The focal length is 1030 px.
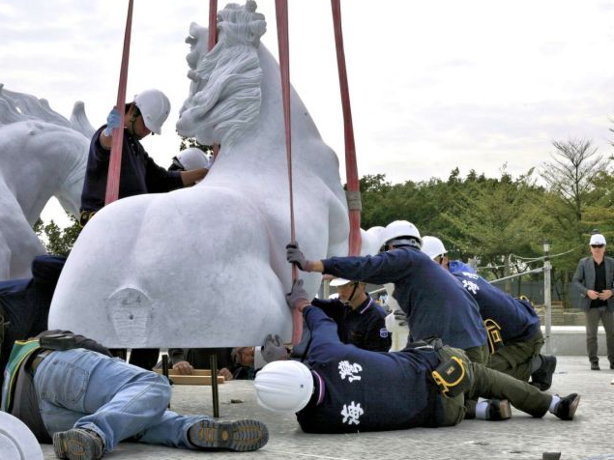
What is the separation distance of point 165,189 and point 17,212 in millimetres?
1492

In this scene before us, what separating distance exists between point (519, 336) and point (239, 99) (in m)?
2.59

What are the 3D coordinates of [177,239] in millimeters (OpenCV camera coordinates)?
(-737, 52, 5843)

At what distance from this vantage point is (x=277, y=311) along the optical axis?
20.0ft

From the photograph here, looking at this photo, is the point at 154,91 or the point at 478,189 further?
the point at 478,189

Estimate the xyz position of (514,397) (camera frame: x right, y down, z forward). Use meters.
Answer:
(1.22, 0.98, 6.09)

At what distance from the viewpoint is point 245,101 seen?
682 cm

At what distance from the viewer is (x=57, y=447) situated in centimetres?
430

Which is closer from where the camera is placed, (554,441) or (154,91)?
(554,441)

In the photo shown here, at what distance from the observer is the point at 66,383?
15.5 ft

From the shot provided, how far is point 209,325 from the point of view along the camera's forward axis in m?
5.88

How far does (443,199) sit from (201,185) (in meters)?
41.7

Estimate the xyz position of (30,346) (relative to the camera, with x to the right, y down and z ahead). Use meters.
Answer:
(-1.37, 0.58, 5.08)

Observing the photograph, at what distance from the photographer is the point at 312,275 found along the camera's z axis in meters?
6.50

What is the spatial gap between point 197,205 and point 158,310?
0.66 m

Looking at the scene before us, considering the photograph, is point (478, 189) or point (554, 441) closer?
point (554, 441)

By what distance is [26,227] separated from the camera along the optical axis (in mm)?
8299

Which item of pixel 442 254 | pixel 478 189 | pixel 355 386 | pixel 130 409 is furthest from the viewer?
pixel 478 189

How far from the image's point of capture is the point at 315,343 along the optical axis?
17.7 ft

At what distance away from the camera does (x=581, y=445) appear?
193 inches

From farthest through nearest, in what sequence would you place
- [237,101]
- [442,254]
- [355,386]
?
[442,254], [237,101], [355,386]

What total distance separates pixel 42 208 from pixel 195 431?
5.06m

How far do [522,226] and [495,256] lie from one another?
224 centimetres
